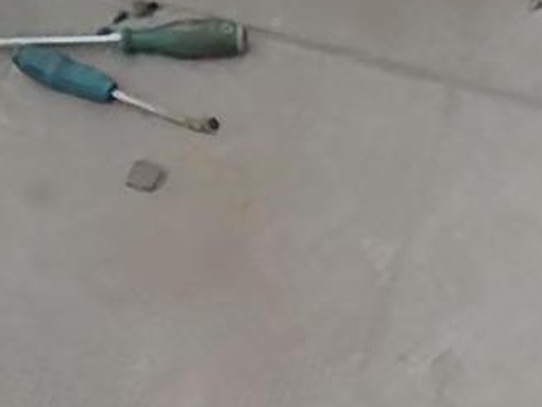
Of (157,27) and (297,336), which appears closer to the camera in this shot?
(297,336)

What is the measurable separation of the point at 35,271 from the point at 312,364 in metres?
0.23

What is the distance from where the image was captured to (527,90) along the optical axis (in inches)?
39.24

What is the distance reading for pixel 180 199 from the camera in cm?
93.3

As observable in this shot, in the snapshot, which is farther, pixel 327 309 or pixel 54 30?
pixel 54 30

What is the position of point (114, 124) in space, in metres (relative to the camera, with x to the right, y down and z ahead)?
(-0.142, -0.072, 0.969)

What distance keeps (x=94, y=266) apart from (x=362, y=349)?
0.23m

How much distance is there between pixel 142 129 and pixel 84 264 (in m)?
0.14

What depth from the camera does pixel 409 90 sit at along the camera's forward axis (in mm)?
999

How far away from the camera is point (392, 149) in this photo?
0.97m

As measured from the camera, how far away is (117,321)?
871 millimetres

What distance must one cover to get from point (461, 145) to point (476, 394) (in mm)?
237

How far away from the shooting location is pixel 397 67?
3.329 ft

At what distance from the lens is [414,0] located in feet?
3.55

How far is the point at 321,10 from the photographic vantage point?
3.543 ft

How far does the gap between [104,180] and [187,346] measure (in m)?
0.18

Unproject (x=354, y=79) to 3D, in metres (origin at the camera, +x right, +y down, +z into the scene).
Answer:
(0.078, -0.116, 1.005)

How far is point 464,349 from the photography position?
853 millimetres

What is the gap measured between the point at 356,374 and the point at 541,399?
0.14m

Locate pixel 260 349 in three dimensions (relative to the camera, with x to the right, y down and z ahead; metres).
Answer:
(-0.008, 0.113, 0.843)
